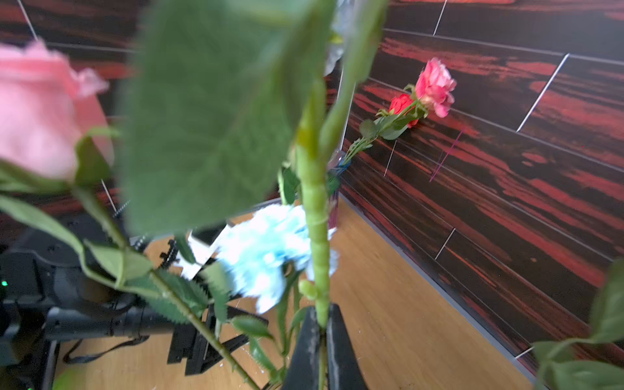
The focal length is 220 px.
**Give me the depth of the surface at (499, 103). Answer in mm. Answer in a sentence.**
The surface at (499, 103) is at a depth of 404mm.

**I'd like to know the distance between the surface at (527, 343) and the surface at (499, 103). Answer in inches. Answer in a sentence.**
The surface at (499, 103) lies at a distance from the surface at (527, 343) of about 17.8in.

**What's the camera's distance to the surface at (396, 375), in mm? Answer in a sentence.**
The surface at (396, 375) lies at roughly 401mm from the camera.

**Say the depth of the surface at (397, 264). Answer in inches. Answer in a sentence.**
The estimated depth of the surface at (397, 264) from the camera is 23.9in.

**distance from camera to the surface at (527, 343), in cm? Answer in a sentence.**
The estimated depth of the surface at (527, 343) from the camera is 44.5cm.

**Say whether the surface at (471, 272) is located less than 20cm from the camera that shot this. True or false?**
false

